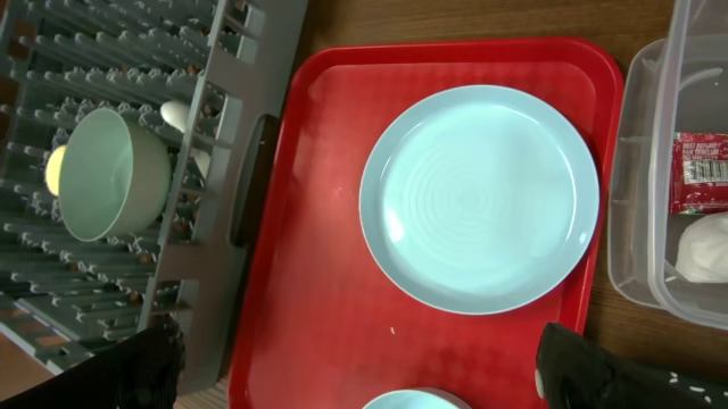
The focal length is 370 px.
Input: How wide is the light-blue plate at (x=479, y=194) from the gripper's point of view?
Output: 18.6 cm
Input: Check which of the white tissue and the light-blue plate at (x=479, y=194) is farther from the camera.
Output: I'd go with the light-blue plate.
